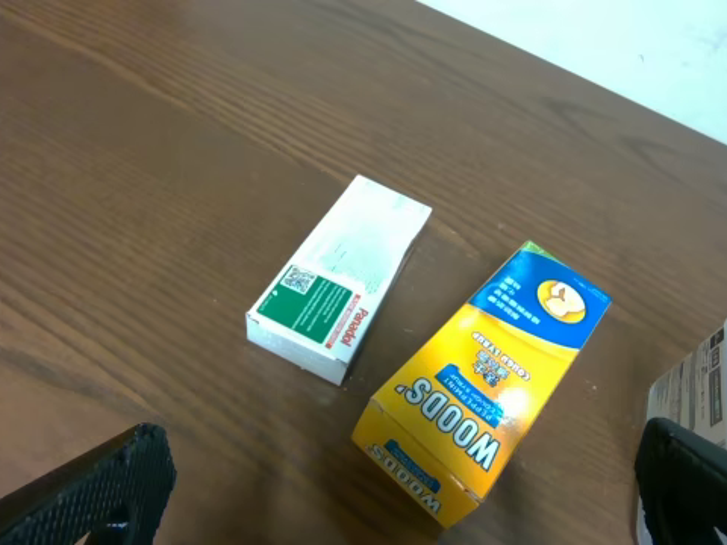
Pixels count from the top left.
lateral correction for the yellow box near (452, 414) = Right.
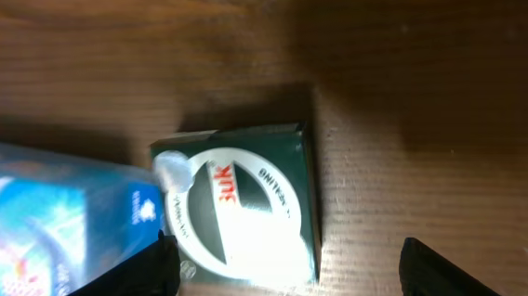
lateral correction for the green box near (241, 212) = Left.
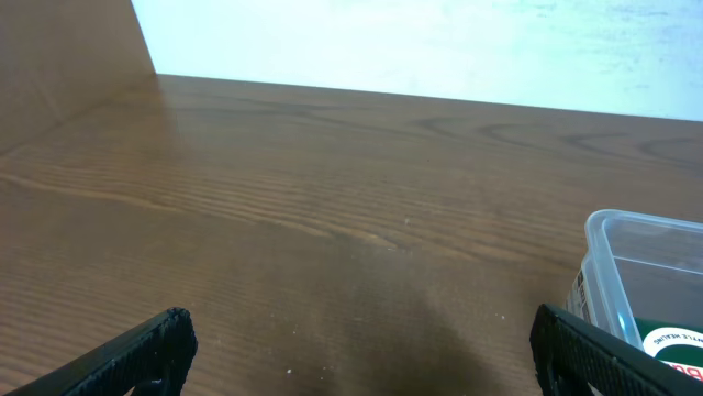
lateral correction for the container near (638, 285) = Right.
